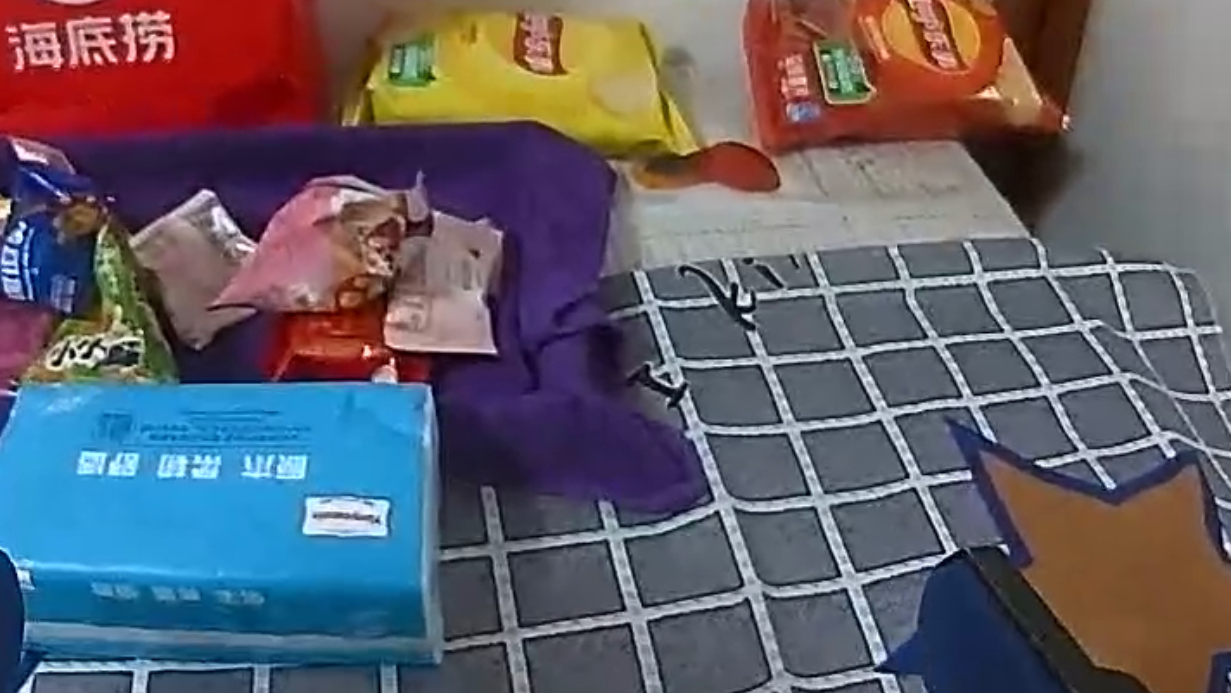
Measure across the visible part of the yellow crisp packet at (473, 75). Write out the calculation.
True size ≈ 17.4 cm
Opposite edges: (367, 67), (667, 91)
Size in pixels = sqrt((667 - 367)^2 + (91 - 67)^2) = 301 px
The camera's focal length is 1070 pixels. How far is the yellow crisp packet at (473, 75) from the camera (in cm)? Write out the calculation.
Depth = focal length * true size / size in pixels = 1070 * 17.4 / 301 = 61.9 cm
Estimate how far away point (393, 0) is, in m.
0.672
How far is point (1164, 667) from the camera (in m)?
0.305
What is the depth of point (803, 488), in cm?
40.1
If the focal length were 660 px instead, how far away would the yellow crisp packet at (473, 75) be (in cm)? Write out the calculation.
Depth = focal length * true size / size in pixels = 660 * 17.4 / 301 = 38.2 cm
